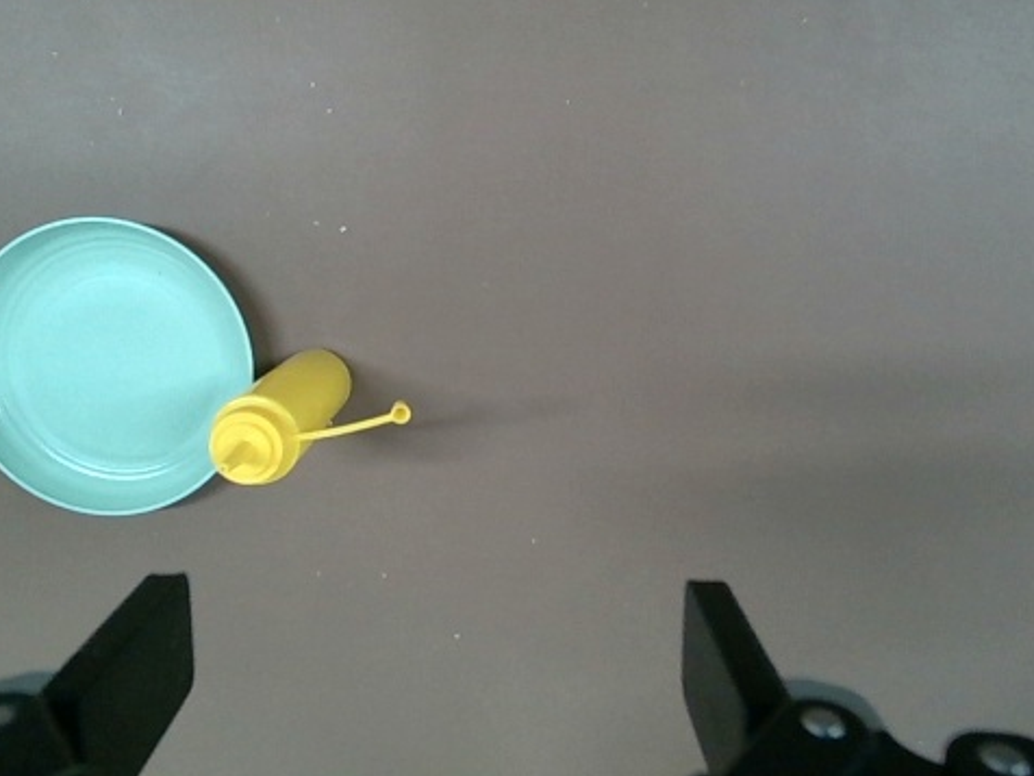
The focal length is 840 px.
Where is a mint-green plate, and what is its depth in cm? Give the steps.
Location: (101, 353)
Edges: (44, 497), (152, 229)
Size in pixels = sqrt((152 - 44)**2 + (497 - 229)**2) = 289 px
True size ~ 19.7 cm
Distance from the camera = focal length * true size / size in pixels = 840 * 19.7 / 289 = 57.3 cm
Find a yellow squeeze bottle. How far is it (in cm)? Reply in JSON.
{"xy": [270, 424], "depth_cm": 41.8}
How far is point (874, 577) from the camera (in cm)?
57.8
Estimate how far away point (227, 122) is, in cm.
54.7
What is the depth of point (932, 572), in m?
0.58
